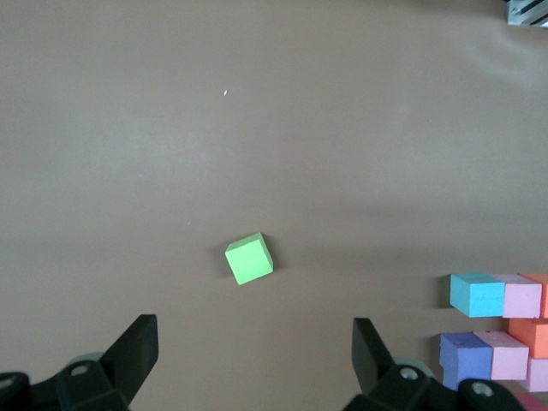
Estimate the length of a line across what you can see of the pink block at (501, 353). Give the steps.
True size ≈ 8.5 cm
Edge pixels: (501, 331), (501, 379)
Size in the image = 379 − 331 = 48 px
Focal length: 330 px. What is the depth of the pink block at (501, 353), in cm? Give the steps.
Distance from the camera = focal length × true size / size in the image = 330 × 8.5 / 48 = 58.4 cm
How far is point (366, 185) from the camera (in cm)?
59.3
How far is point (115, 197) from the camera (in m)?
0.586
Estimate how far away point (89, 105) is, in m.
0.570
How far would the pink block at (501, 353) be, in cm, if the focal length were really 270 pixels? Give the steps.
Distance from the camera = focal length × true size / size in the image = 270 × 8.5 / 48 = 47.8 cm
